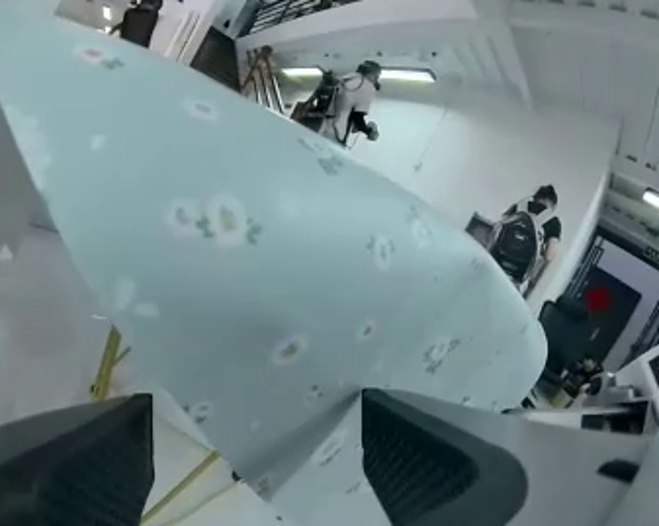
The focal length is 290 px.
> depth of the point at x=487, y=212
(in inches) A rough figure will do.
approximately 121 in
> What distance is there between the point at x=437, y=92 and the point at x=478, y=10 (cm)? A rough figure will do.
approximately 177 cm
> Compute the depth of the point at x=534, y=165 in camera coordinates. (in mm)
approximately 2839 mm
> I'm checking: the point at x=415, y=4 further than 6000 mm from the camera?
no
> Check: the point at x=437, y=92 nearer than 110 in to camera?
no
